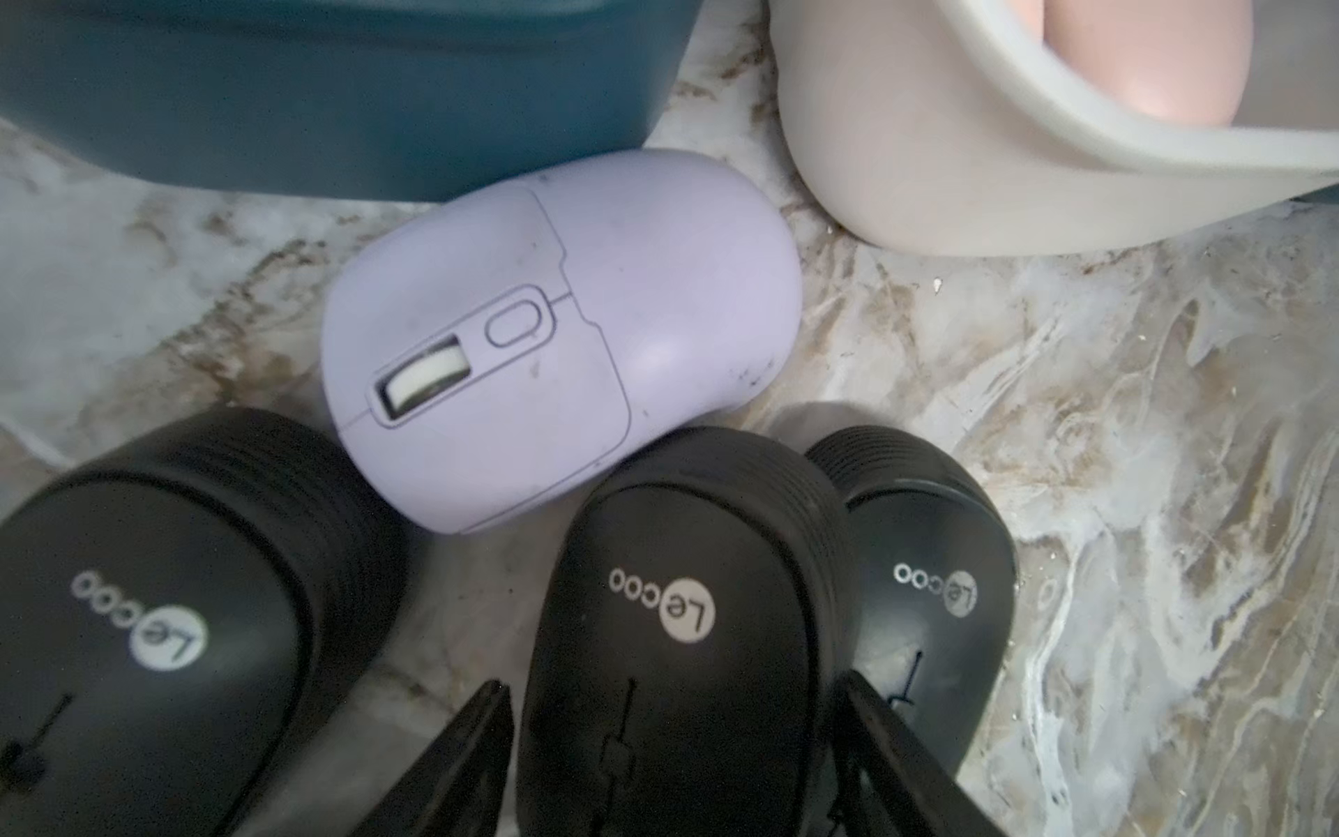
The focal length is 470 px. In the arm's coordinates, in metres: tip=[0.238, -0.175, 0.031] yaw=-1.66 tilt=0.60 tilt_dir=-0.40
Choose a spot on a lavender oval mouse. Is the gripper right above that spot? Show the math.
Lavender oval mouse: pixel (579, 309)
Spot straight below the gripper: (643, 661)
Gap right in the image ≈ -0.018 m
Gap up in the image ≈ 0.070 m
Image right, in the arm's axes = (cos(yaw), sin(yaw)) = (cos(-1.66), sin(-1.66)) = (-0.089, -0.996)
Image up, in the arm's axes = (-sin(yaw), cos(yaw)) = (0.996, -0.089)
Move = gap right * image right + gap up * image up = -0.018 * (-0.089, -0.996) + 0.070 * (0.996, -0.089) = (0.071, 0.012) m
Target = tip + move = (0.238, -0.175) + (0.071, 0.012) = (0.309, -0.163) m
Distance to move = sqrt(0.071^2 + 0.012^2) = 0.072 m
Lined up (within 0.02 m)? 0.072 >= 0.02, so no
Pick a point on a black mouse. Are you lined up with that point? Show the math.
Black mouse: pixel (202, 565)
Spot straight below the gripper: (643, 661)
Gap right in the image ≈ -0.077 m
Gap up in the image ≈ 0.029 m
Image right, in the arm's axes = (cos(yaw), sin(yaw)) = (cos(-1.66), sin(-1.66)) = (-0.089, -0.996)
Image up, in the arm's axes = (-sin(yaw), cos(yaw)) = (0.996, -0.089)
Move = gap right * image right + gap up * image up = -0.077 * (-0.089, -0.996) + 0.029 * (0.996, -0.089) = (0.036, 0.074) m
Target = tip + move = (0.238, -0.175) + (0.036, 0.074) = (0.274, -0.101) m
Distance to move = sqrt(0.036^2 + 0.074^2) = 0.082 m
Lined up (within 0.02 m)? 0.082 >= 0.02, so no
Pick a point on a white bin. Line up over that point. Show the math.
White bin: pixel (959, 149)
Spot straight below the gripper: (643, 661)
Gap right in the image ≈ 0.048 m
Gap up in the image ≈ 0.098 m
Image right, in the arm's axes = (cos(yaw), sin(yaw)) = (cos(-1.66), sin(-1.66)) = (-0.089, -0.996)
Image up, in the arm's axes = (-sin(yaw), cos(yaw)) = (0.996, -0.089)
Move = gap right * image right + gap up * image up = 0.048 * (-0.089, -0.996) + 0.098 * (0.996, -0.089) = (0.093, -0.057) m
Target = tip + move = (0.238, -0.175) + (0.093, -0.057) = (0.331, -0.232) m
Distance to move = sqrt(0.093^2 + (-0.057)^2) = 0.109 m
Lined up before moving (within 0.02 m)? 0.109 >= 0.02, so no
